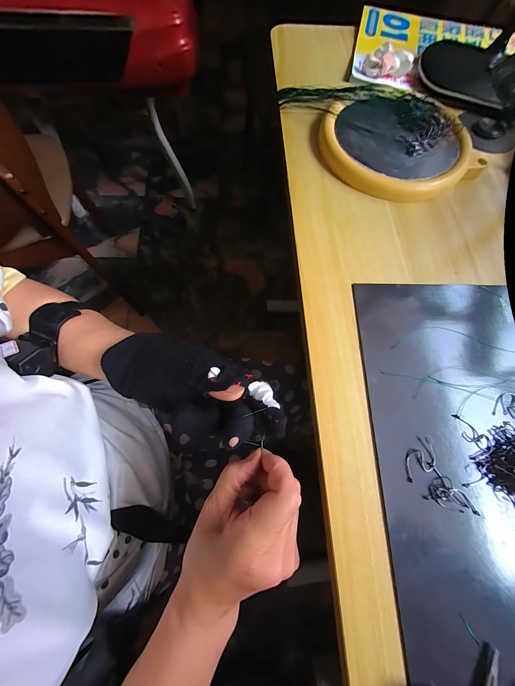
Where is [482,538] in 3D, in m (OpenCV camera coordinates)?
(0.167, 0.145, 0.177)

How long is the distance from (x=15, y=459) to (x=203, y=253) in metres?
1.15

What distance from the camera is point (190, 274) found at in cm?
115.9

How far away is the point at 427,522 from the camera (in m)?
0.18

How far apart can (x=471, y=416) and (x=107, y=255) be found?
56.68 inches

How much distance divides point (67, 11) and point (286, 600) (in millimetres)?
1773

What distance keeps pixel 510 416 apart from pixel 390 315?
0.13 m

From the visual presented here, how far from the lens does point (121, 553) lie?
0.937 ft

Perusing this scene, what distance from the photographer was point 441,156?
289 millimetres

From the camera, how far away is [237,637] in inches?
31.06

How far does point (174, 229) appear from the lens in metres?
1.26

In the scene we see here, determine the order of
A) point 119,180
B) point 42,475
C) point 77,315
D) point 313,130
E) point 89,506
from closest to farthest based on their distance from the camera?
point 42,475 → point 89,506 → point 77,315 → point 313,130 → point 119,180

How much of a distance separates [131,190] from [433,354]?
1.66 meters

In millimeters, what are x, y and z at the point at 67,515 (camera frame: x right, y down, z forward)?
(-170, 155, 214)

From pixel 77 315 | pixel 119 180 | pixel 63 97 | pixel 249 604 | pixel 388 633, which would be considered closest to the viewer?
pixel 388 633

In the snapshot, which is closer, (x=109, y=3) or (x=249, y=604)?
(x=109, y=3)

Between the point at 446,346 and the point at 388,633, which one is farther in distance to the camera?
the point at 446,346

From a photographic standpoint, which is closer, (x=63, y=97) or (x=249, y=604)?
(x=63, y=97)

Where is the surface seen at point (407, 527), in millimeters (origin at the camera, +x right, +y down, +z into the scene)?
(112, 137, 178)

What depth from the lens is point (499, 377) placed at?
0.22 metres

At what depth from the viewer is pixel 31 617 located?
0.16 meters

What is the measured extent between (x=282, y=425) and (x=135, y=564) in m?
0.29

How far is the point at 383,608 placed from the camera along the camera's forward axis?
0.539 ft
